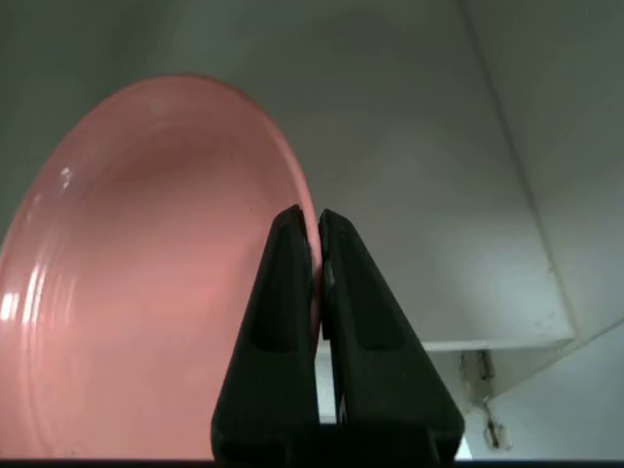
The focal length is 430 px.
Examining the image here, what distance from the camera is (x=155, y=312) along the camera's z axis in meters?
0.161

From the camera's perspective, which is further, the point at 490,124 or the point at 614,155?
the point at 490,124

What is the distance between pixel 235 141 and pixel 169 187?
38 mm

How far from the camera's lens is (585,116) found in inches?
7.55

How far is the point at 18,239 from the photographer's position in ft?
0.573

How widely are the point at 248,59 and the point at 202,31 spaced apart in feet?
0.220

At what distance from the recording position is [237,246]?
147 mm

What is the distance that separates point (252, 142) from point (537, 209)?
0.183m

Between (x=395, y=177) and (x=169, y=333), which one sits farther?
(x=395, y=177)

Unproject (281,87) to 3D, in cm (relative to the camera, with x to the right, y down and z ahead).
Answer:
(-2.5, -11.5, 33.2)

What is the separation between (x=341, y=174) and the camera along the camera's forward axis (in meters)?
0.286

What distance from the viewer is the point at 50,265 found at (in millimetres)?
177

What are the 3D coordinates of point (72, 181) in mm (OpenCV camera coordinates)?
(-104, -23, 175)

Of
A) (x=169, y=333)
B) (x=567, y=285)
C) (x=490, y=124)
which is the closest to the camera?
(x=169, y=333)

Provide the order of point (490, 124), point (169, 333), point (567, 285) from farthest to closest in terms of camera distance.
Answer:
point (490, 124) > point (567, 285) > point (169, 333)

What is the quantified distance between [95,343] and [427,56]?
29.9 cm

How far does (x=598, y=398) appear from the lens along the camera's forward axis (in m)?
0.205

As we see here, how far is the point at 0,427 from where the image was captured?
0.519ft

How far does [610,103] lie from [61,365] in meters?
0.246

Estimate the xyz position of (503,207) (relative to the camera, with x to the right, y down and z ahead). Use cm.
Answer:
(11.4, -1.6, 26.0)

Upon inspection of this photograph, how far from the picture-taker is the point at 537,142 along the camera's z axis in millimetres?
239

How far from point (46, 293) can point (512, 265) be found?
23.7 centimetres
